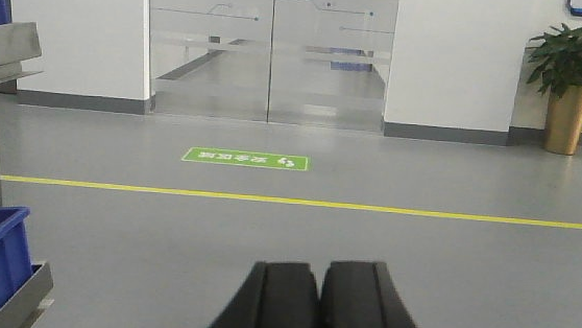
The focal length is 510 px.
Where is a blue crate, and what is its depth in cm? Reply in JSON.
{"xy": [10, 267], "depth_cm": 102.4}
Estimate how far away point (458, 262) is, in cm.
206.2
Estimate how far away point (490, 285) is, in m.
1.921
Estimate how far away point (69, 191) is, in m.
2.411
